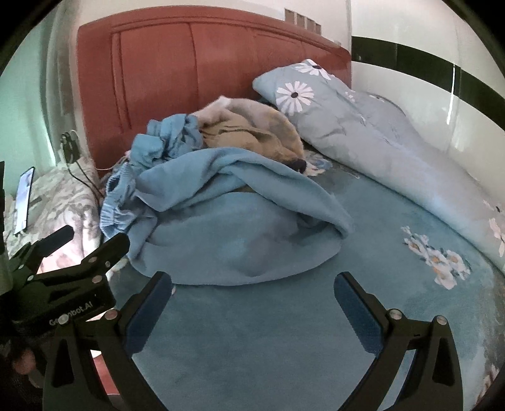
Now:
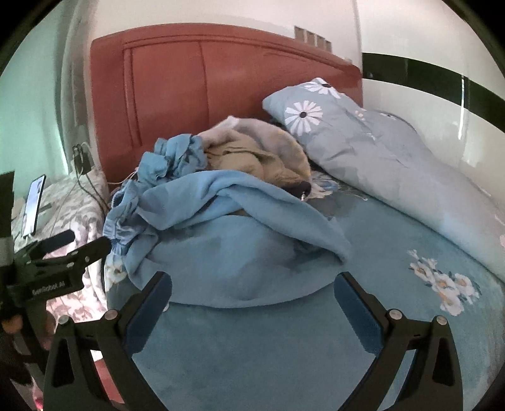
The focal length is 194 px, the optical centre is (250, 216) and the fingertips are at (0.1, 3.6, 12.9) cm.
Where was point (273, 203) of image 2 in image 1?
[277, 179]
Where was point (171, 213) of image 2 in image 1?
[171, 193]
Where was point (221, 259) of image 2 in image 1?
[226, 236]
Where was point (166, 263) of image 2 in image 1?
[168, 245]
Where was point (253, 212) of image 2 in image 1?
[258, 188]
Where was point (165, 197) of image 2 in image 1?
[164, 178]
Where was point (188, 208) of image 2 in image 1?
[189, 187]
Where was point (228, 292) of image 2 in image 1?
[235, 269]
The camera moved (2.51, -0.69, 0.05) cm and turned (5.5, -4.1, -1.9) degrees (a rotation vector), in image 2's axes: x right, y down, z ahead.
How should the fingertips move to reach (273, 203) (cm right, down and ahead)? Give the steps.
In image 1: (277, 179)
Lens distortion: small
Corrected for the turn = (277, 179) rotated by (-5.5, 4.1, 1.9) degrees = (292, 199)
Shift in x = 292 - 273 = 19 px
Pixels from centre = 292 - 250 = 42 px
Depth = (focal length · move right - pixels from centre · move ahead) / shift = (194 · 2.51 - 42 · 0.05) / 19 = (486.94 - 2.1) / 19 = 484.84 / 19 = 25.5 cm
Right of the camera = (x - centre x) · depth / focal length = (273 - 250) · 25.5 / 194 = 3.0 cm
Down from the camera = (y - centre y) · depth / focal length = (203 - 216) · 25.5 / 194 = -1.7 cm
From the fingertips = (right, down, depth) - fingertips = (3.0, -1.7, 25.5) - (0.1, 3.6, 12.9) = (2.9, -5.3, 12.6) cm
Between the fingers? no
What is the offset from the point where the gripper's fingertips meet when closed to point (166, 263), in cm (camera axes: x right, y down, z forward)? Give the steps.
In image 1: (168, 245)
Lens distortion: too large to triangulate
Estimated depth ≈ 27.4 cm
Right of the camera ≈ -13.0 cm
Down from the camera ≈ 7.4 cm
From the fingertips = (right, down, depth) - fingertips = (-13.0, 7.4, 27.4) - (0.1, 3.6, 12.9) = (-13.1, 3.8, 14.5) cm
Between the fingers? no
